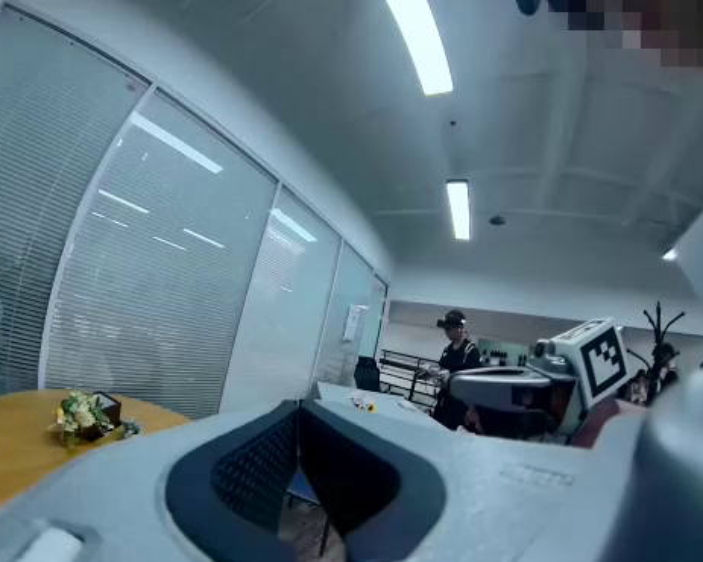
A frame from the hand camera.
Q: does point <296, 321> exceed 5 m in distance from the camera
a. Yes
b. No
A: b.
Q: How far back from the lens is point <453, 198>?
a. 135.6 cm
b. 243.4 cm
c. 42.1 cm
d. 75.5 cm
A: b.
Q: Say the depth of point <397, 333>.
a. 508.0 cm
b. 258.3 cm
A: a.
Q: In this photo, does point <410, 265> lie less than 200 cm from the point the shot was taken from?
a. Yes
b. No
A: b.
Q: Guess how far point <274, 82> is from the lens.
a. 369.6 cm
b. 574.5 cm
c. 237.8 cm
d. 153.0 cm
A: d.
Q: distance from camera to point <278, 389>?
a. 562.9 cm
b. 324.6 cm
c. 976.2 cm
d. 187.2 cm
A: d.
